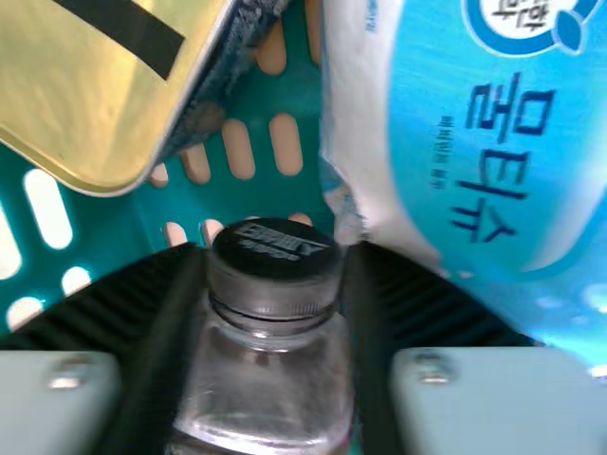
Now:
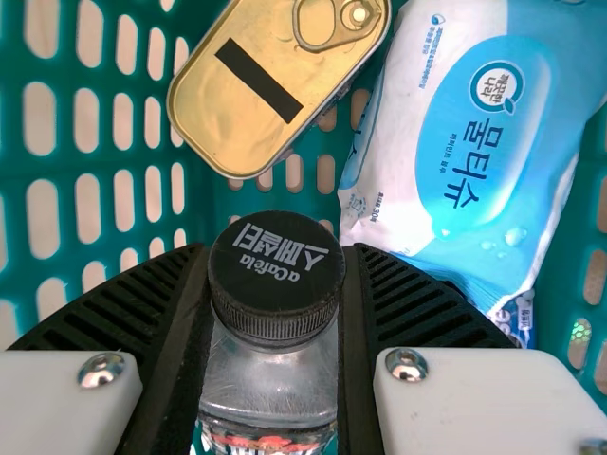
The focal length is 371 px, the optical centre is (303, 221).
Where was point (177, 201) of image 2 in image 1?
[56, 228]
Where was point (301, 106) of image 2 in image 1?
[181, 39]
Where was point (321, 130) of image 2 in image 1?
[263, 73]
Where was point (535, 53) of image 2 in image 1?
out of view
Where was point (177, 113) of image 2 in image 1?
out of view
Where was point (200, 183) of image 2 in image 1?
hidden
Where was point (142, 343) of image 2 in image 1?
on the gripper
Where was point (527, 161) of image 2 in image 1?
out of view
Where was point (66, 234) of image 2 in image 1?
out of view
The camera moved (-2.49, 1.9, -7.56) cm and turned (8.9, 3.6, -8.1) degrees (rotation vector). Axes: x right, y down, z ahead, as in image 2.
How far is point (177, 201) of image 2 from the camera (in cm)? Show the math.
Same point in image 1: (56, 228)
Lens distortion: small
Corrected for the turn = (56, 228) rotated by (-8.9, -3.6, 8.1) degrees = (16, 249)
Parallax in x = 16 − 177 = -161 px
Pixels from centre = 16 − 303 = -287 px
Depth = (focal length × move right − pixels from centre × move ahead) ÷ parallax = (371 × (-2.49) − (-287) × (-7.56)) ÷ (-161) = (-923.79 − 2169.72) ÷ (-161) = -3093.51 ÷ (-161) = 19.2 cm
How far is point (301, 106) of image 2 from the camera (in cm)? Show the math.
Same point in image 1: (181, 39)
Lens distortion: small
Corrected for the turn = (181, 39) rotated by (-8.9, -3.6, 8.1) degrees = (185, 87)
Parallax in x = 185 − 301 = -116 px
Pixels from centre = 185 − 303 = -118 px
Depth = (focal length × move right − pixels from centre × move ahead) ÷ parallax = (371 × (-2.49) − (-118) × (-7.56)) ÷ (-116) = (-923.79 − 892.08) ÷ (-116) = -1815.87 ÷ (-116) = 15.7 cm
